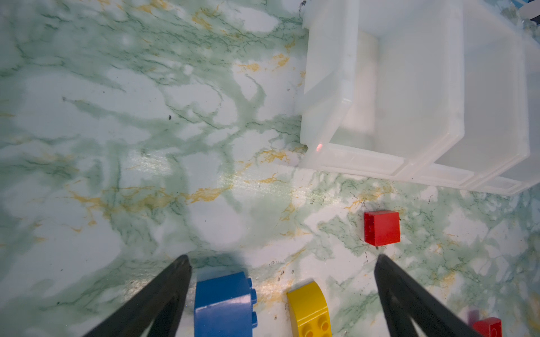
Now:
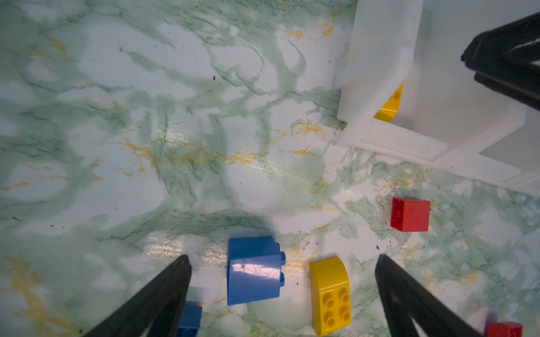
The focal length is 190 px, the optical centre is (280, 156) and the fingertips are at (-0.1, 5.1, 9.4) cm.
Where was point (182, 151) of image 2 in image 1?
[138, 197]
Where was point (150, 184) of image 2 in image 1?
[102, 237]
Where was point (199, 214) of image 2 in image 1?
[161, 261]
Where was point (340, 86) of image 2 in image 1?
[300, 112]
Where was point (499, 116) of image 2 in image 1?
[443, 130]
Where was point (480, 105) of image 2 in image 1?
[428, 120]
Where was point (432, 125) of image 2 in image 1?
[391, 140]
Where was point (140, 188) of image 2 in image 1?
[91, 242]
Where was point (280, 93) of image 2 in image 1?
[241, 125]
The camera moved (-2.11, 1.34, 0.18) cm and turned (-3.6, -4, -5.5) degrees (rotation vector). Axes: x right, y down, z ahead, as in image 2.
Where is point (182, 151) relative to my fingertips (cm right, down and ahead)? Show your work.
Match in image 1: (138, 197)
Lens distortion: small
With the camera's turn undone = (138, 197) rotated by (3.6, 4, 5.5) degrees = (156, 171)
Shift in x = 156 − 182 = -26 px
Pixels from centre = 156 − 280 = -124 px
Depth = (focal length × move right − pixels from centre × move ahead) ÷ shift = (190 × (-2.11) − (-124) × 0.18) ÷ (-26) = (-400.9 − (-22.32)) ÷ (-26) = -378.58 ÷ (-26) = 14.6 cm
Right of the camera = (x − centre x) × depth ÷ focal length = (182 − 280) × 14.6 ÷ 190 = -7.5 cm
Down from the camera = (y − centre y) × depth ÷ focal length = (151 − 156) × 14.6 ÷ 190 = -0.4 cm
Offset = (right, down, depth) − fingertips = (-7.5, -0.4, 14.6) − (-0.1, 5.1, 9.4) = (-7.4, -5.5, 5.2) cm
If I closed now, would that point be between the fingertips? no
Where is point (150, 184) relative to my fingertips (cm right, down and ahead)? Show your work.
Match in image 1: (102, 237)
Lens distortion: small
With the camera's turn undone = (102, 237) rotated by (3.6, 4, 5.5) degrees = (123, 204)
Shift in x = 123 − 150 = -27 px
Pixels from centre = 123 − 280 = -157 px
Depth = (focal length × move right − pixels from centre × move ahead) ÷ shift = (190 × (-2.11) − (-157) × 0.18) ÷ (-27) = (-400.9 − (-28.26)) ÷ (-27) = -372.64 ÷ (-27) = 13.8 cm
Right of the camera ≈ -9.6 cm
Down from the camera ≈ 1.9 cm
Offset = (right, down, depth) − fingertips = (-9.6, 1.9, 13.8) − (-0.1, 5.1, 9.4) = (-9.5, -3.2, 4.4) cm
If I closed now, would that point be between the fingertips? no
